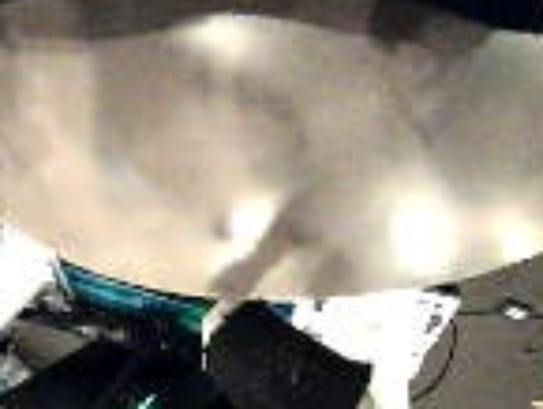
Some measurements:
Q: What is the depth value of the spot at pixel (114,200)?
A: 0.172 m
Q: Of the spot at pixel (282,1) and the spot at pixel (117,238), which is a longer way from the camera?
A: The spot at pixel (117,238)
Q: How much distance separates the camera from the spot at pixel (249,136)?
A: 0.136 m
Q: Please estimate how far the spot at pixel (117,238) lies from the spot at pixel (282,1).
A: 0.179 m
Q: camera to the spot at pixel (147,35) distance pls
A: 0.122 m
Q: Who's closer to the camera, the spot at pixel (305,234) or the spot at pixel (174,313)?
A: The spot at pixel (305,234)
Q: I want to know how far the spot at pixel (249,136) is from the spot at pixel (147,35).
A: 0.072 m
